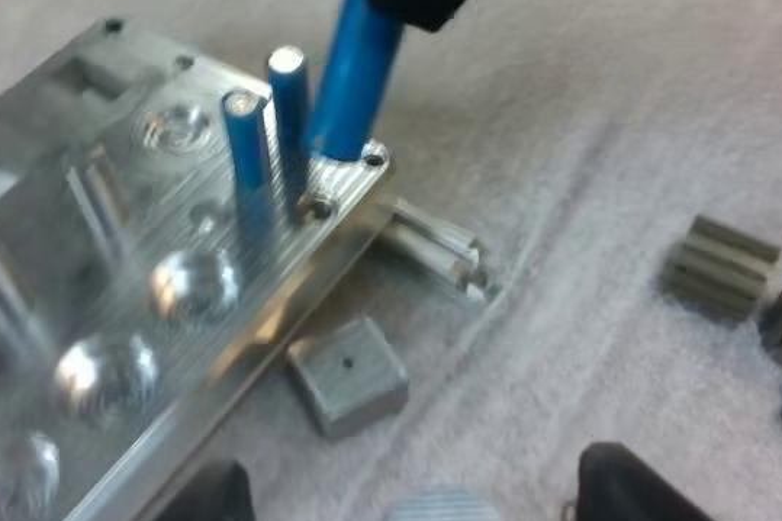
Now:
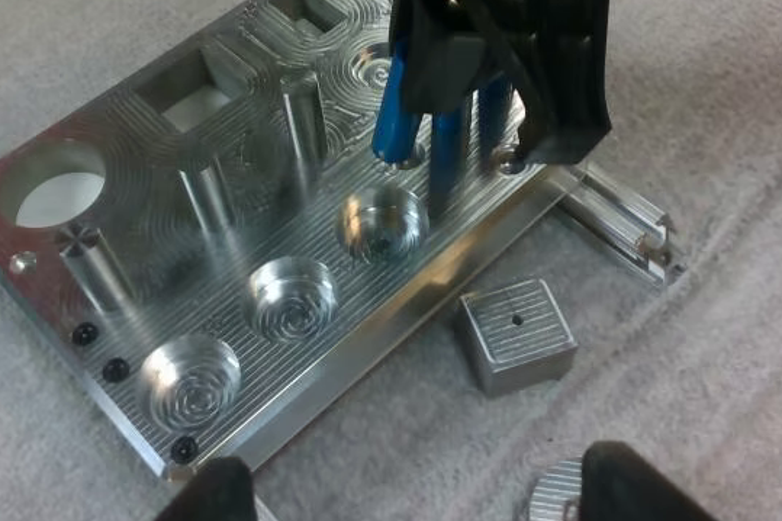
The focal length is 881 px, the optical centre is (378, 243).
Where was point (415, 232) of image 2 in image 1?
[233, 291]
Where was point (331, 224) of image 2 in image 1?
[142, 295]
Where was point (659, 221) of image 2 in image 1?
[471, 244]
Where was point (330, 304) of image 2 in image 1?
[151, 377]
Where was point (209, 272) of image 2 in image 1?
[12, 365]
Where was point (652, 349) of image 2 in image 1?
[481, 368]
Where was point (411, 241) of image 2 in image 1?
[229, 300]
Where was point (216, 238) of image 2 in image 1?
[17, 329]
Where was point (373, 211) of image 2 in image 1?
[186, 276]
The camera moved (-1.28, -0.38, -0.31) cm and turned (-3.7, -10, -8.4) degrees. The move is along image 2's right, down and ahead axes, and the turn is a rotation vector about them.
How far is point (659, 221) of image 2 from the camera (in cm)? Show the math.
Match in image 1: (471, 244)
Lens distortion: small
Corrected for the turn = (471, 244) rotated by (3.7, 10, 8.4) degrees = (634, 212)
Disparity in x = 634 − 659 = -25 px
Pixels from centre = 634 − 378 = 256 px
Depth = (focal length × move right − pixels from centre × move ahead) / disparity = (881 × (-1.28) − 256 × (-0.31)) / (-25) = (-1127.68 − (-79.36)) / (-25) = -1048.32 / (-25) = 41.9 cm
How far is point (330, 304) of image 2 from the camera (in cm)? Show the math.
Match in image 1: (151, 377)
Lens distortion: small
Corrected for the turn = (151, 377) rotated by (3.7, 10, 8.4) degrees = (298, 294)
Disparity in x = 298 − 330 = -32 px
Pixels from centre = 298 − 378 = -80 px
Depth = (focal length × move right − pixels from centre × move ahead) / disparity = (881 × (-1.28) − (-80) × (-0.31)) / (-32) = (-1127.68 − 24.8) / (-32) = -1152.48 / (-32) = 36.0 cm
